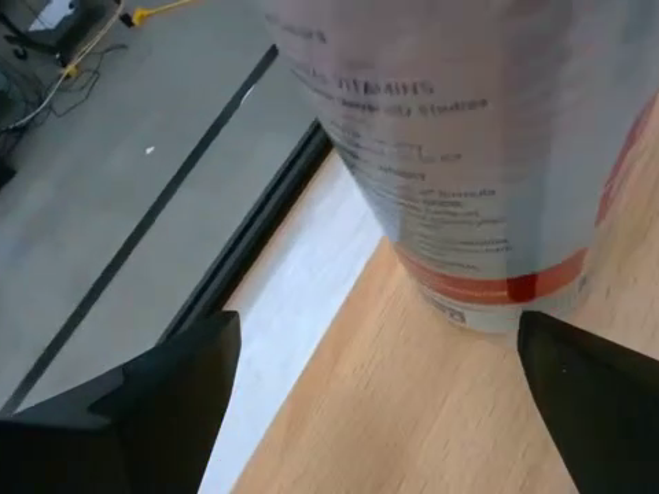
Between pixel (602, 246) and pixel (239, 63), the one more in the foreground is pixel (602, 246).
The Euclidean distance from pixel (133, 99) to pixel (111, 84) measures 26 centimeters.
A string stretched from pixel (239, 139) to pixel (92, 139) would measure 87 centimeters.
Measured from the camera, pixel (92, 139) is 214 centimeters away.
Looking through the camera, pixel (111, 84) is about 231 centimeters away.
